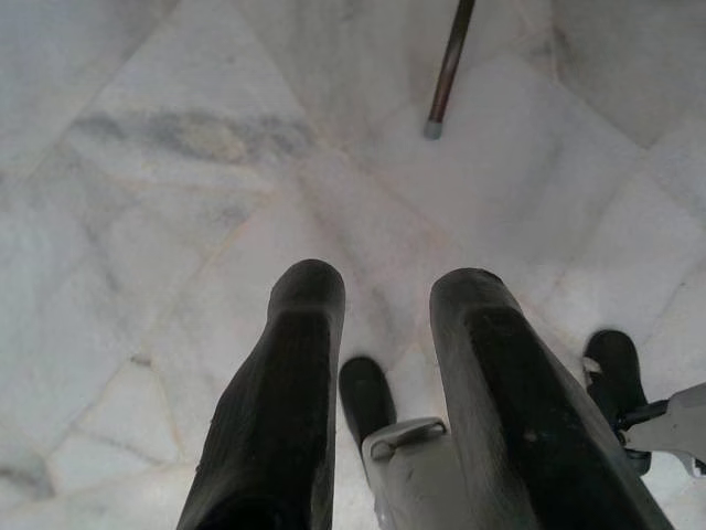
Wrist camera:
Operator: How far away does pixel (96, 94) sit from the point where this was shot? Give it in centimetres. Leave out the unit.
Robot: 66.9
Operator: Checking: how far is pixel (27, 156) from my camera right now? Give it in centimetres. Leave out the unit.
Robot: 66.5
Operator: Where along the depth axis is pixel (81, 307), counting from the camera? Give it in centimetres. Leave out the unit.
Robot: 64.4
